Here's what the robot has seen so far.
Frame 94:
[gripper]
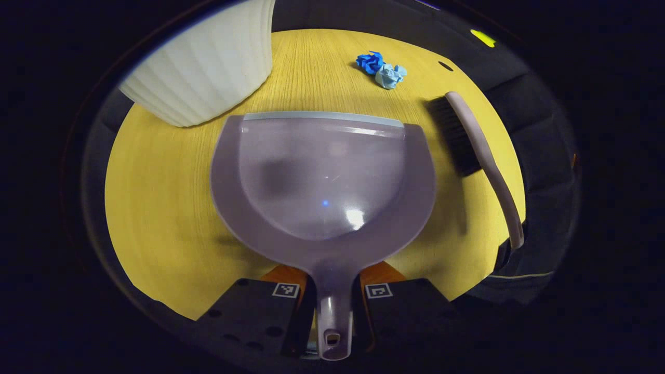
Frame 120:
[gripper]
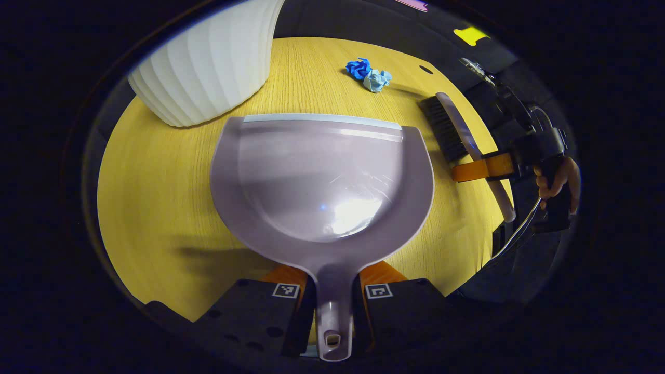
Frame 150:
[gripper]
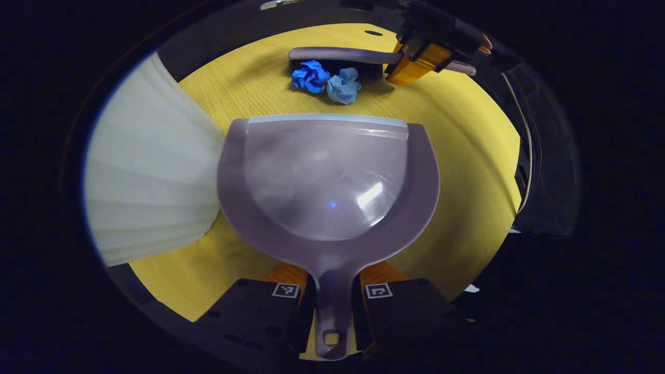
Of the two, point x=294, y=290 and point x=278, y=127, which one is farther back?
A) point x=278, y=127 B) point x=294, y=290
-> A
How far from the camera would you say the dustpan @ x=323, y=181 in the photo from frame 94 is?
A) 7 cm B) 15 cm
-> B
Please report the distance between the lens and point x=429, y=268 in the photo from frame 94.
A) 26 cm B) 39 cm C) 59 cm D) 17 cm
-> D
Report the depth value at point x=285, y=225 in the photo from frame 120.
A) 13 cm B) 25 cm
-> A
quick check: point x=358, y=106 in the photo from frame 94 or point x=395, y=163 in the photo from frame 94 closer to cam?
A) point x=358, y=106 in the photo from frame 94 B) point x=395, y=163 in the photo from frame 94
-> B
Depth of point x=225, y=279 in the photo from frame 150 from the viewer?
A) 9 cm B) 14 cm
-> B
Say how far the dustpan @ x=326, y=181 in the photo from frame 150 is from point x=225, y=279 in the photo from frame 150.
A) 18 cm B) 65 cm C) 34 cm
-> A
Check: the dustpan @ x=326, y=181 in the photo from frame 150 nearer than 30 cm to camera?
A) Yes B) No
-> A
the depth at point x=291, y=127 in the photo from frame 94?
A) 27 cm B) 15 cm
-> B
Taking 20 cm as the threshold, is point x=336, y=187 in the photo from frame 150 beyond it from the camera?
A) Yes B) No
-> B
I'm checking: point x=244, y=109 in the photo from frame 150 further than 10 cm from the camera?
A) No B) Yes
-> B
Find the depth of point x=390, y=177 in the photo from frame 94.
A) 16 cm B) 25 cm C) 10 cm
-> A
